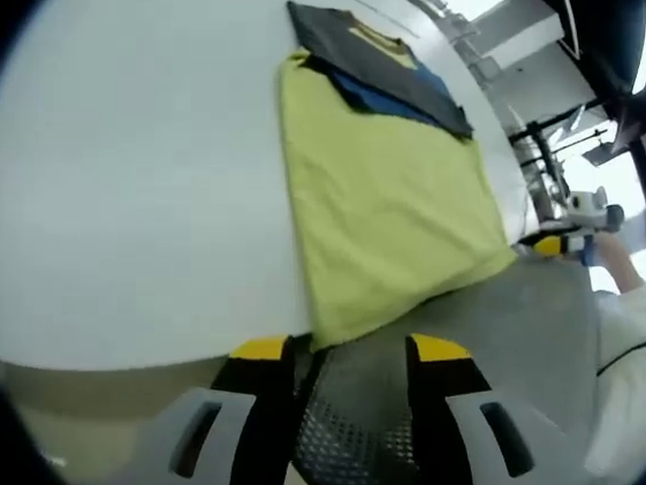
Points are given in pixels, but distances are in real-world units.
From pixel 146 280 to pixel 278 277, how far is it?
2.73 inches

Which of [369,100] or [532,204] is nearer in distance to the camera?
[369,100]

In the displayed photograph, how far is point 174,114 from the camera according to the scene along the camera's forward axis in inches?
4.49

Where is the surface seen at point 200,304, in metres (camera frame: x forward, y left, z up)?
(0.104, 0.059, -0.030)

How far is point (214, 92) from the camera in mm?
131

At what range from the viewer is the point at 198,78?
126 mm

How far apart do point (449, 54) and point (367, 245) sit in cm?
88.1

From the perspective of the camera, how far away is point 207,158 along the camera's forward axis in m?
0.122

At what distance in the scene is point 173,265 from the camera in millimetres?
102

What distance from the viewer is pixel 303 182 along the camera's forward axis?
0.149 metres

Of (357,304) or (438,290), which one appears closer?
(357,304)

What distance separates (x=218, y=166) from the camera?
0.124m

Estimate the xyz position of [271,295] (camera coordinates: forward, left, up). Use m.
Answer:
(0.123, 0.027, -0.027)

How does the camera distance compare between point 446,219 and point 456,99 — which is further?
point 456,99

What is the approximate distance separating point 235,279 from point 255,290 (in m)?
0.012

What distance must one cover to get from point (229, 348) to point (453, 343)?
10.4cm

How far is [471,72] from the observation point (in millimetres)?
2415

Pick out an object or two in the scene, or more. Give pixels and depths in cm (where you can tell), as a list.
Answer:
- white desk (120,183)
- garment (373,196): 17.7 cm
